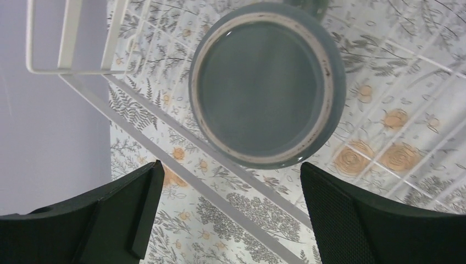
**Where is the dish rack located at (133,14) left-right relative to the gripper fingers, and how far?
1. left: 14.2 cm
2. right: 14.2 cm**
1.

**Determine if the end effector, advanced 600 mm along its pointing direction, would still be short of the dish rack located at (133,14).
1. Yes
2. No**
2.

